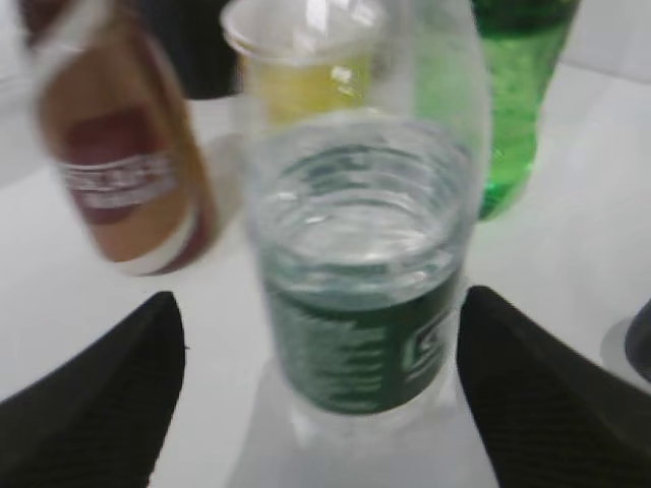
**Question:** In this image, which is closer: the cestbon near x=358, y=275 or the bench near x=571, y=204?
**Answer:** The cestbon near x=358, y=275 and the bench near x=571, y=204 differ in depth, and the closer of them is the cestbon.

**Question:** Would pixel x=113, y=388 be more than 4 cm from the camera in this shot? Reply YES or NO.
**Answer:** YES.

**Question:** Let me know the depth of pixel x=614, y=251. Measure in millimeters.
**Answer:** From the viewpoint of this photo, pixel x=614, y=251 is 216 mm away.

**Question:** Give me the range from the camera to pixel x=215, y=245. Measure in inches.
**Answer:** The camera sees pixel x=215, y=245 at a depth of 9.1 in.

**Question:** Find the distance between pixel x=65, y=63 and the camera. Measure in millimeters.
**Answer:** The z-distance from the camera to pixel x=65, y=63 is 157 mm.

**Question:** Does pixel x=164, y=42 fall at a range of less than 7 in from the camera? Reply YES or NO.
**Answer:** NO.

